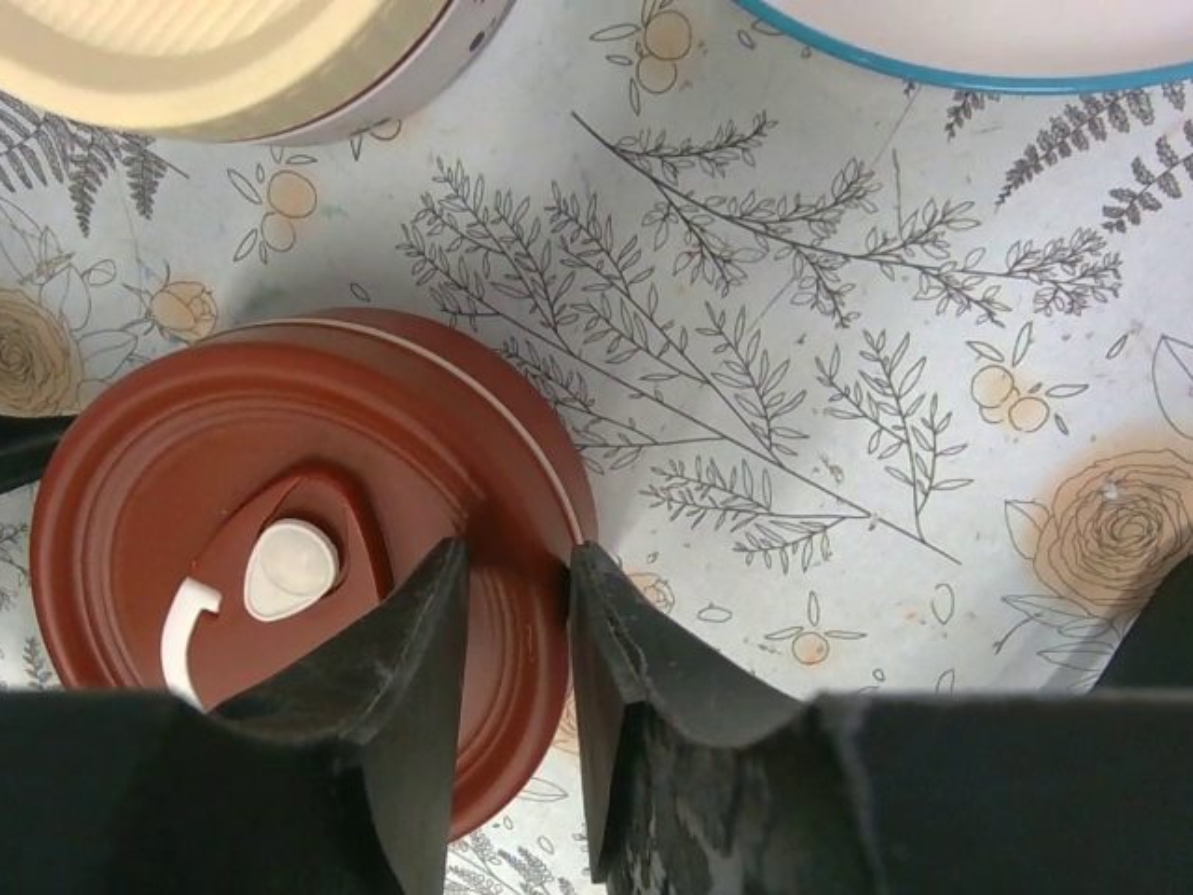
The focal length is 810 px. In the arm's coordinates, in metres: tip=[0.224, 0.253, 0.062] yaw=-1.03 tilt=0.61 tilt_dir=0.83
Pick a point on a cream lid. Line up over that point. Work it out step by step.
Cream lid: pixel (209, 69)
Spot straight below the gripper: (517, 555)
Offset right in the image ≈ -0.048 m
Offset up in the image ≈ 0.084 m
Image right, in the arm's axes = (cos(yaw), sin(yaw)) = (cos(-1.03), sin(-1.03)) = (0.515, -0.857)
Image up, in the arm's axes = (-sin(yaw), cos(yaw)) = (0.857, 0.515)
Move = offset right × image right + offset up × image up = -0.048 × (0.515, -0.857) + 0.084 × (0.857, 0.515) = (0.047, 0.084) m
Target = tip + move = (0.224, 0.253) + (0.047, 0.084) = (0.271, 0.337) m
Length of the move = √(0.047² + 0.084²) = 0.096 m
Lined up already (within 0.02 m)? 0.096 ≥ 0.02, so no
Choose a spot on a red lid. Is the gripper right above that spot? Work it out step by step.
Red lid: pixel (342, 420)
Spot straight below the gripper: (517, 555)
Offset right in the image ≈ -0.031 m
Offset up in the image ≈ 0.027 m
Image right, in the arm's axes = (cos(yaw), sin(yaw)) = (cos(-1.03), sin(-1.03)) = (0.515, -0.857)
Image up, in the arm's axes = (-sin(yaw), cos(yaw)) = (0.857, 0.515)
Move = offset right × image right + offset up × image up = -0.031 × (0.515, -0.857) + 0.027 × (0.857, 0.515) = (0.007, 0.040) m
Target = tip + move = (0.224, 0.253) + (0.007, 0.040) = (0.231, 0.293) m
Length of the move = √(0.007² + 0.040²) = 0.041 m
Lined up (within 0.02 m)? 0.041 ≥ 0.02, so no
